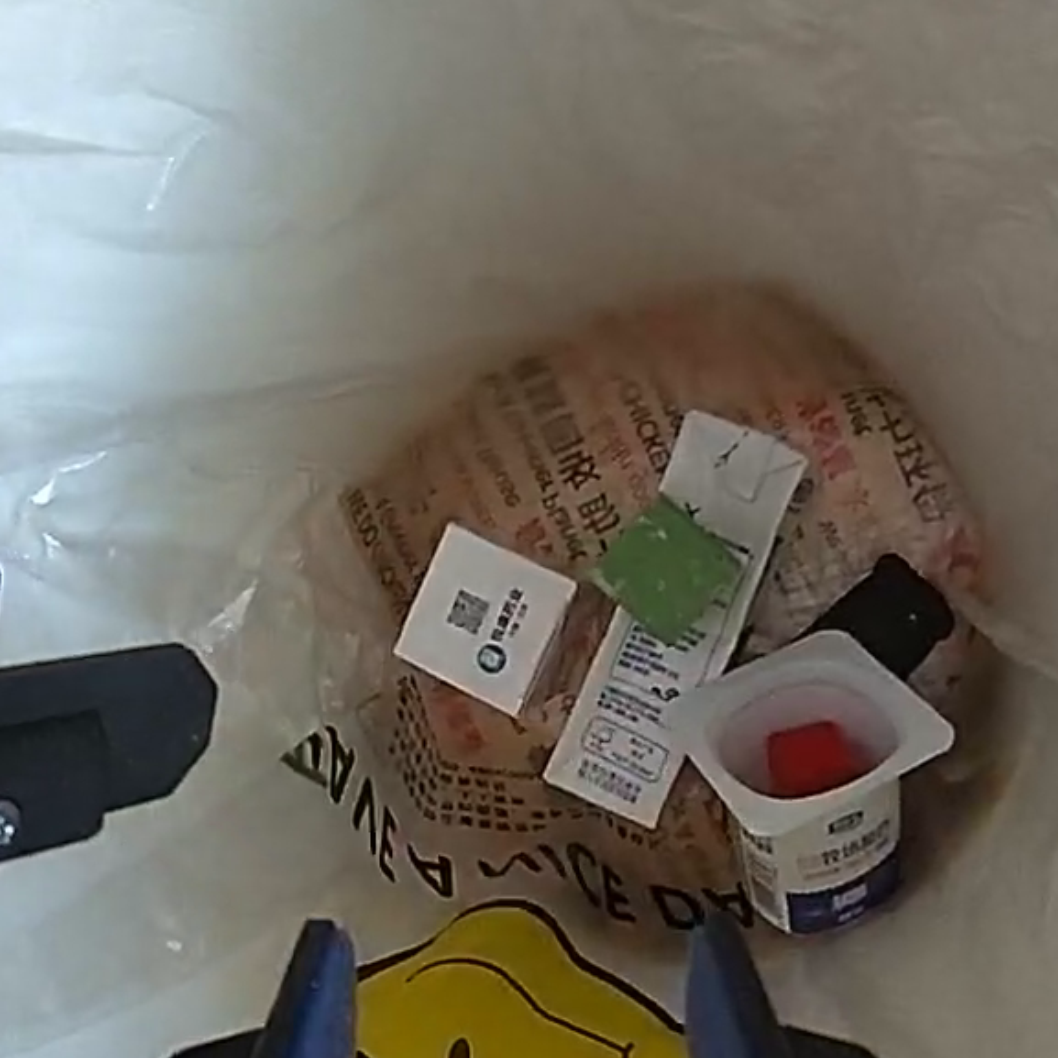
how wide the small white box located at (x=483, y=629) is?
A) 88 millimetres
B) 127 millimetres
C) 61 millimetres
D) 42 millimetres
Answer: D) 42 millimetres
Find the real distance, not the image one, between the small white box located at (x=483, y=629) and the white yogurt cup located at (x=818, y=860).
A) 114 millimetres
B) 64 millimetres
Answer: A) 114 millimetres
